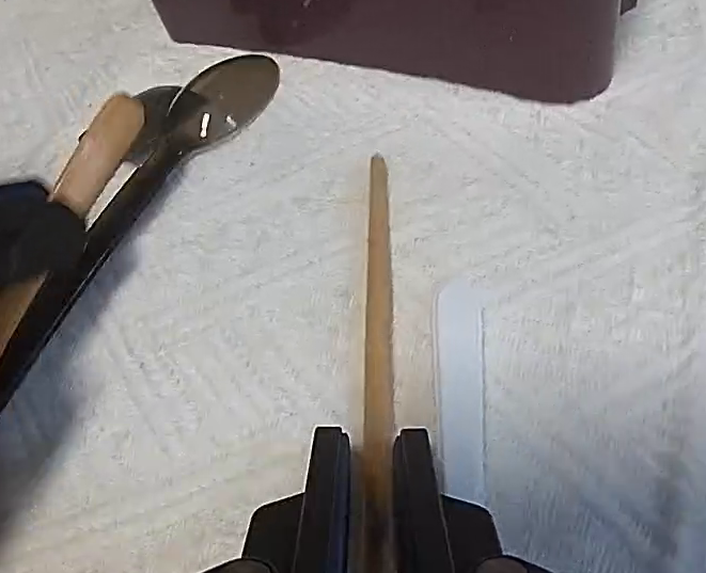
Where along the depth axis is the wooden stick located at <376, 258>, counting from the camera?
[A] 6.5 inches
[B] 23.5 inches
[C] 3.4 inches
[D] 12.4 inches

A

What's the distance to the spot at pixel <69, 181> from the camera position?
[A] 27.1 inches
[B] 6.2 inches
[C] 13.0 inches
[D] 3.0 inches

B

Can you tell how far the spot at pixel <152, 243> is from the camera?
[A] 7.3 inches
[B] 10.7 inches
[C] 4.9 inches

A

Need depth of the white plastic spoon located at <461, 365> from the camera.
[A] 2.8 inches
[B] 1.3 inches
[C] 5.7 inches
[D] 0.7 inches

C

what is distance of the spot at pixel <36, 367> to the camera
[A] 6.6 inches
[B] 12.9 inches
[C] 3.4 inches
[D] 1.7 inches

A

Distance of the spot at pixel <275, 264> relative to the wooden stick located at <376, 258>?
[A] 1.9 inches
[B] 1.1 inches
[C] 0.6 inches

B

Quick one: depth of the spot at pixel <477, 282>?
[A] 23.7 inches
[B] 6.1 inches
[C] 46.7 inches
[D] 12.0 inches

B

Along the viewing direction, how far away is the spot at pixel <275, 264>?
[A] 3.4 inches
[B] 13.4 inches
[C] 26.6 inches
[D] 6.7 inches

D

